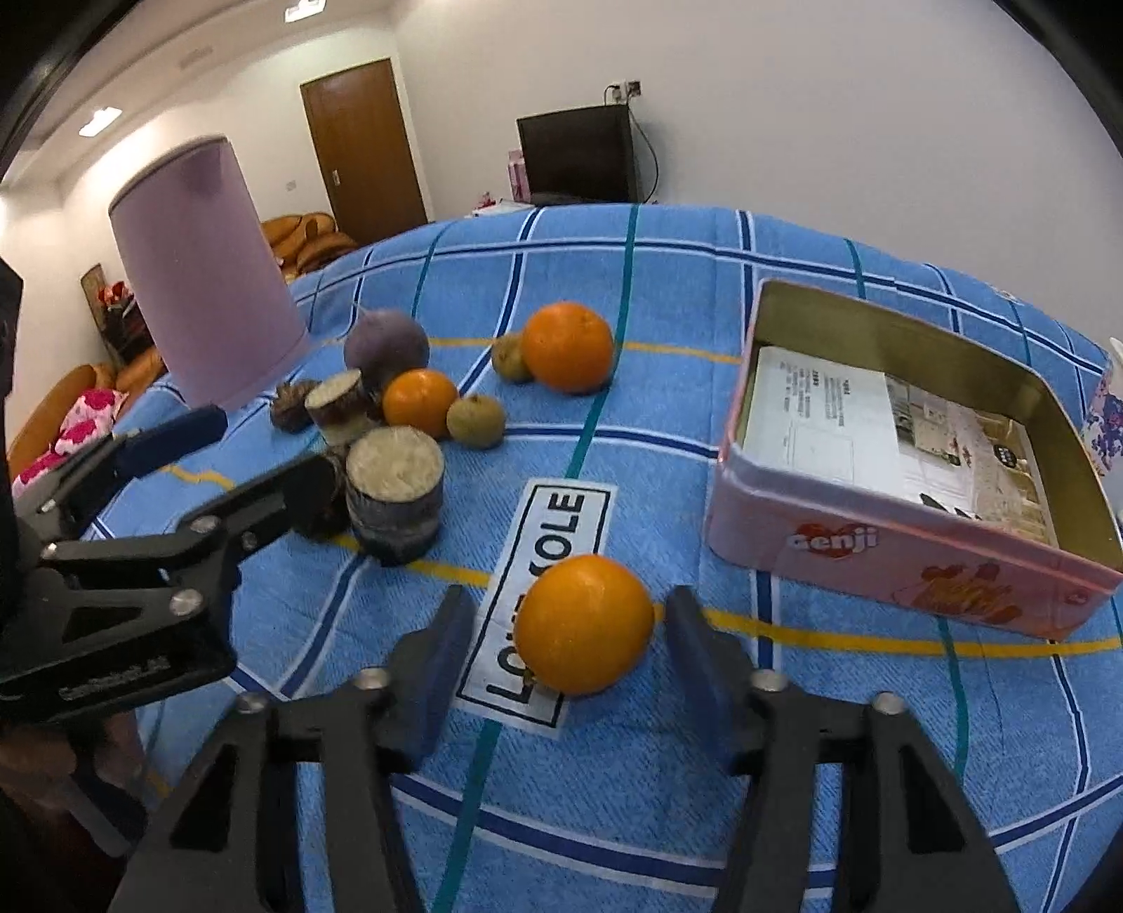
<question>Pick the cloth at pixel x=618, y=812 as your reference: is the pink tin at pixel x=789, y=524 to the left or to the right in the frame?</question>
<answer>Right.</answer>
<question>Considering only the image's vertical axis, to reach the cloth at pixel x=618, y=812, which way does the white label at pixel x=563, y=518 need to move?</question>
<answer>Down.</answer>
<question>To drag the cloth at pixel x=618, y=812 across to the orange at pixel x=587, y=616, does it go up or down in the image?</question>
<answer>Up.</answer>
